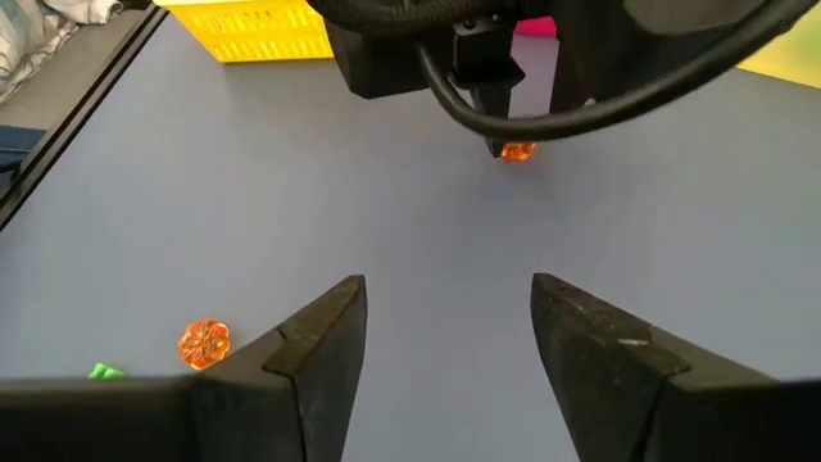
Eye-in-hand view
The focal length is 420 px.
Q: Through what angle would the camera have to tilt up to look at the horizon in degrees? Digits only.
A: 61
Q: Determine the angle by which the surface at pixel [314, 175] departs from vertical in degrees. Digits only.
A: 90
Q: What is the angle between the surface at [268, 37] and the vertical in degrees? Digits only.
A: 11
